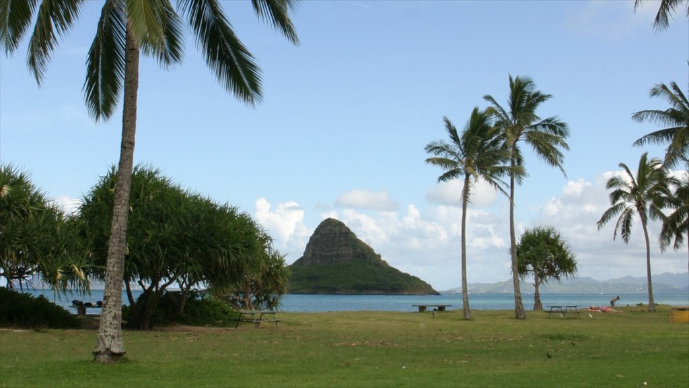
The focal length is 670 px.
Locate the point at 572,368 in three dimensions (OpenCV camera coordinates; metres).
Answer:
(4.25, 3.26, 12.44)

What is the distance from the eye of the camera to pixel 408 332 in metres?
23.5

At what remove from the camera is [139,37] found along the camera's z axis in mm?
10469

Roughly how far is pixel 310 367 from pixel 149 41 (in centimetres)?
668

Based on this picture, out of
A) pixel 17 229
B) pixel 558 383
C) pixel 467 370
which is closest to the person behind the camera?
pixel 558 383

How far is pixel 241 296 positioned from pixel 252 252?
42.9ft

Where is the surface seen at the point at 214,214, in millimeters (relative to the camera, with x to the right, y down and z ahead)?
(-5046, 795, 25828)

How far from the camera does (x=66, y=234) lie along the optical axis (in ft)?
77.8

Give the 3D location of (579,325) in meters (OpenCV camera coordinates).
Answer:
(9.96, 5.57, 28.22)

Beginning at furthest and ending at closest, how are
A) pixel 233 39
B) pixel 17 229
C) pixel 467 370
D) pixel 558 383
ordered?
pixel 17 229, pixel 233 39, pixel 467 370, pixel 558 383

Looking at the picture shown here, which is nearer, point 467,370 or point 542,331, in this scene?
point 467,370

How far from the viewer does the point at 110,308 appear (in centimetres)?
1280

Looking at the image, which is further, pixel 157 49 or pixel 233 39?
pixel 233 39

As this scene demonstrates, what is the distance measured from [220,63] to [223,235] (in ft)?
37.2

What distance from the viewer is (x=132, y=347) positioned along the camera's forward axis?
1741cm

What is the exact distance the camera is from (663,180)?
4475 cm

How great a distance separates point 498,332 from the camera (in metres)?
23.3

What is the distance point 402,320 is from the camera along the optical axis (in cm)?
3238

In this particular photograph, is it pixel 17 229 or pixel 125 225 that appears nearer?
pixel 125 225

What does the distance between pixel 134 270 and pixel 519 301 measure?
1977cm

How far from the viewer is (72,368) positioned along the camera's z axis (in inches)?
461

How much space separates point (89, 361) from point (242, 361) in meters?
2.99

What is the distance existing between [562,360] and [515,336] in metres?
7.17
